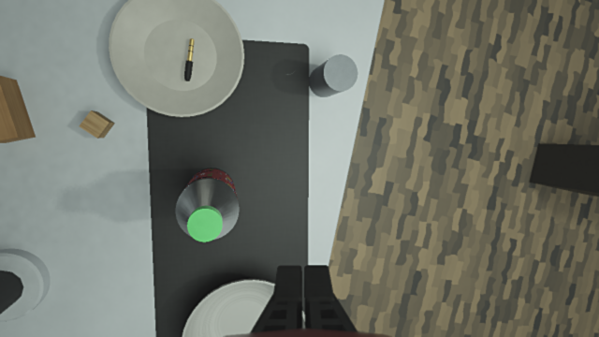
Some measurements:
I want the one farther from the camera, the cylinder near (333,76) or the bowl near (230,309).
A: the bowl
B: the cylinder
A
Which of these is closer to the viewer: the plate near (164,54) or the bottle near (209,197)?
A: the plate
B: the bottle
B
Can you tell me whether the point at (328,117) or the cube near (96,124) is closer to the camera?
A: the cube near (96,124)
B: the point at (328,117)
A
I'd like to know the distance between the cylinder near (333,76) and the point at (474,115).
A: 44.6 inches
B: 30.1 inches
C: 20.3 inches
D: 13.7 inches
A
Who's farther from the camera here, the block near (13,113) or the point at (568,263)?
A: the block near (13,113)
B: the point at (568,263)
B
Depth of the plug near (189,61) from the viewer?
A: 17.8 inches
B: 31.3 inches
A
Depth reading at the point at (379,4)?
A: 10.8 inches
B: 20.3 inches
B
